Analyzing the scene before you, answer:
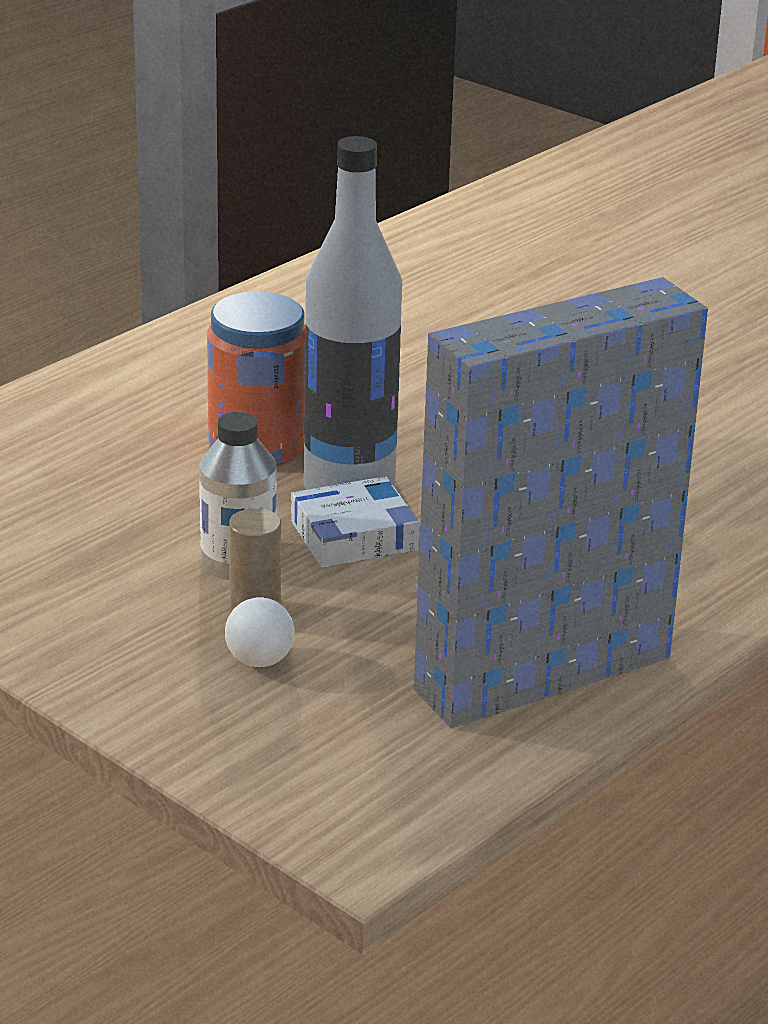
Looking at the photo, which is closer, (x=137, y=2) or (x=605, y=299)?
(x=605, y=299)

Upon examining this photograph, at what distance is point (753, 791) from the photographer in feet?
10.313

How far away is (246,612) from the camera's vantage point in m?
1.757

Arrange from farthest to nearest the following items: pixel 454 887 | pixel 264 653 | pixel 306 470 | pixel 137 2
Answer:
pixel 137 2 → pixel 306 470 → pixel 264 653 → pixel 454 887

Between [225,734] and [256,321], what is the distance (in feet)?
1.330

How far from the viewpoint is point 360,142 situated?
1.852m

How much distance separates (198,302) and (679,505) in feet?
2.284

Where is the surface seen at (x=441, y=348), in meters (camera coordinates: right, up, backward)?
(0.038, 0.107, -1.598)

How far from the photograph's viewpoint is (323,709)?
1740 millimetres

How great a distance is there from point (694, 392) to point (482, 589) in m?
0.201

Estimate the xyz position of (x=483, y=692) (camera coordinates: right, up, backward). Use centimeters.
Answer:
(7.1, -12.8, -172.2)

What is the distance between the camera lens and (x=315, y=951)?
2863 mm

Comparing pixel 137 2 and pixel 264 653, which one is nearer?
pixel 264 653

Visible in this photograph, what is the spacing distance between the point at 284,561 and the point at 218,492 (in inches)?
3.75

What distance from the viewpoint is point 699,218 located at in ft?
8.098

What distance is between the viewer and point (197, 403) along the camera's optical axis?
2115mm

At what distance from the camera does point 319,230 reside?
329.9cm

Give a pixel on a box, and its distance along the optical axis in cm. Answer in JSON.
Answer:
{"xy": [554, 496], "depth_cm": 166.5}
